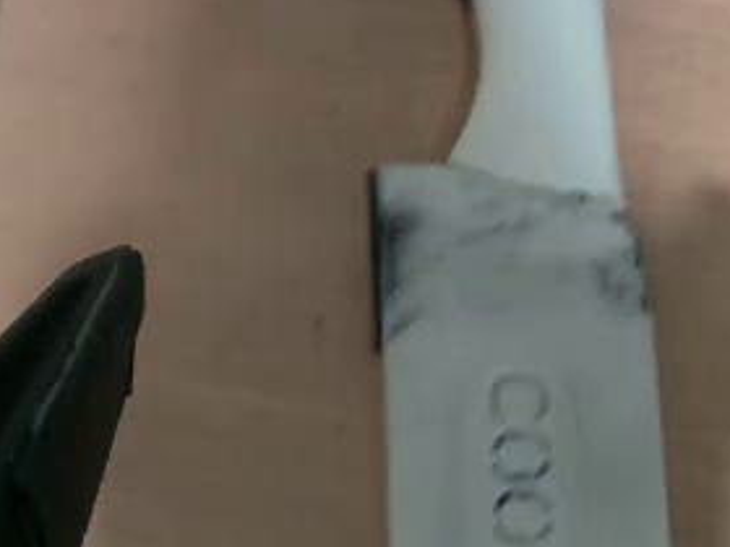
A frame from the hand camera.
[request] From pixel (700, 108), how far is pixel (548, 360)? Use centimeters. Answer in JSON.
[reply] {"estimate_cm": 6.6}
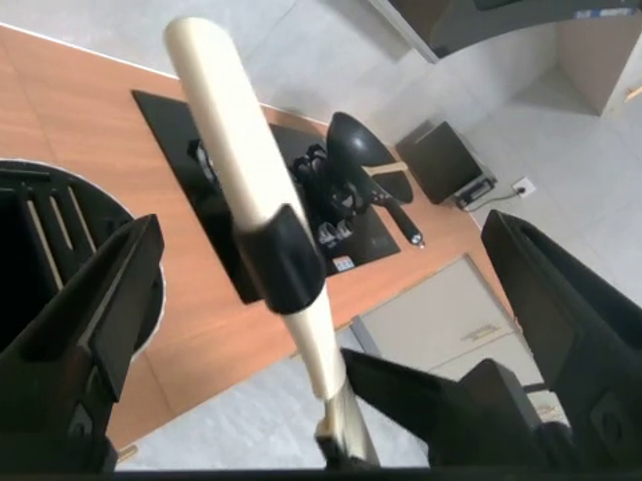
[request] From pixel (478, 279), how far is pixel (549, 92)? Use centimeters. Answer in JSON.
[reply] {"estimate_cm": 91.5}
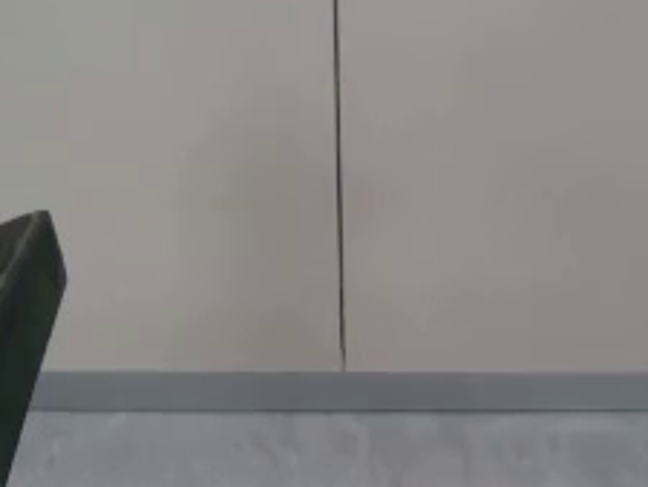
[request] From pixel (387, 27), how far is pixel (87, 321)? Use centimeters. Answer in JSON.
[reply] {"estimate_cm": 40.1}
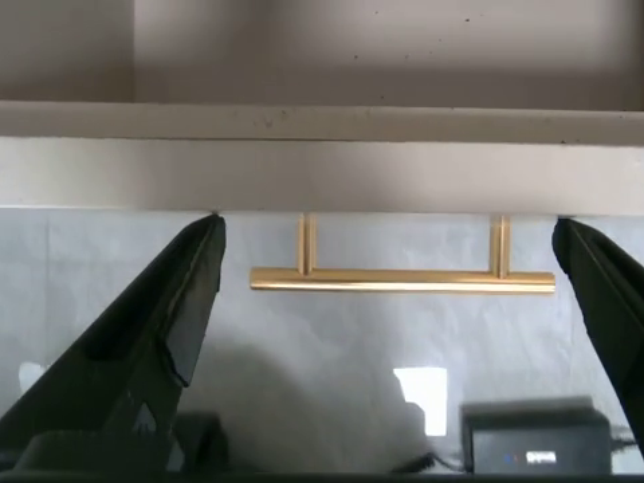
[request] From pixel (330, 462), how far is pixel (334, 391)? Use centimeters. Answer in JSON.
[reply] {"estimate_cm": 11.1}
